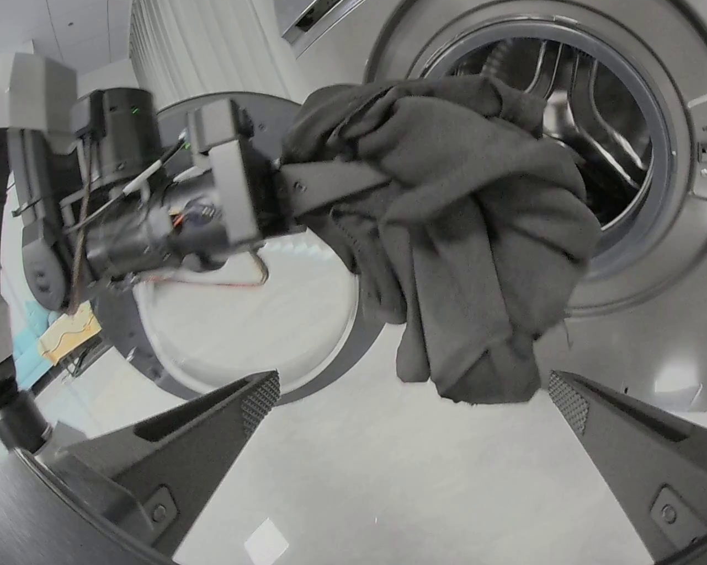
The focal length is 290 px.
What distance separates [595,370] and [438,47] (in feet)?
1.707

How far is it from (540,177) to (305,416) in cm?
80.6

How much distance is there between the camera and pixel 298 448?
68.5cm

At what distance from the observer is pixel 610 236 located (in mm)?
267

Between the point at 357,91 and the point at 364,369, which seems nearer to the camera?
the point at 357,91

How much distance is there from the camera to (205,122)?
15.0 cm

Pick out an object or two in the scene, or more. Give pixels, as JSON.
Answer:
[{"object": "garment", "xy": [451, 216]}]

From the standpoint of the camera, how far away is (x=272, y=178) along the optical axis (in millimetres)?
153

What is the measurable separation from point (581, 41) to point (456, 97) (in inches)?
7.16

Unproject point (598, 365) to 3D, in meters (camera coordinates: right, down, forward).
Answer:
(0.372, 0.149, 0.349)

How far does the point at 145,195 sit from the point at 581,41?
0.343 meters

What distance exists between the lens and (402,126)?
4.50 inches

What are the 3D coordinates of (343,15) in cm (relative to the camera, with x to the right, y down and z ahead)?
(-2.8, -33.0, 26.8)

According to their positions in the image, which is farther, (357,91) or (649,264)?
(649,264)

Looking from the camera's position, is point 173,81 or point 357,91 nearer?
point 357,91

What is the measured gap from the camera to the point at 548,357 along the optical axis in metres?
0.416

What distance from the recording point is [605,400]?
0.205 feet

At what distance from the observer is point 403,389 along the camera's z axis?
0.689 m
